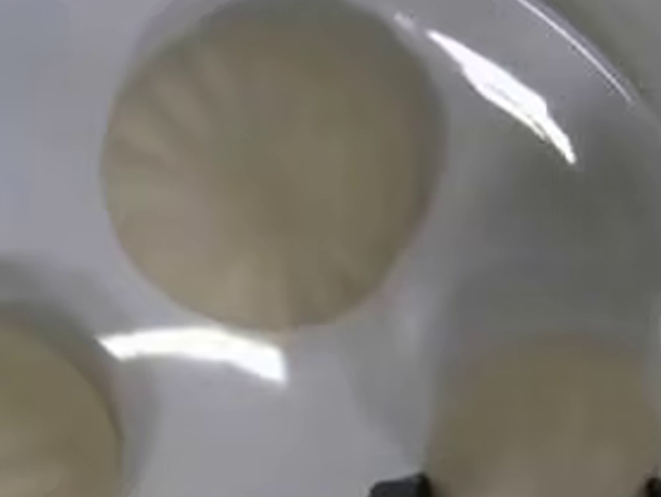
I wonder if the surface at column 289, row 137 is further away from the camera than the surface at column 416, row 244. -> no
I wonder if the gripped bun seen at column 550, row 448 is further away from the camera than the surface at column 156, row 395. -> no
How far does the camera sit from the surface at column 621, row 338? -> 23.0 centimeters
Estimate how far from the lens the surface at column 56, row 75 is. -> 23.3 centimeters
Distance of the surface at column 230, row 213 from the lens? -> 20.7 centimeters
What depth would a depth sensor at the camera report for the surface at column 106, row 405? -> 23.0 centimeters
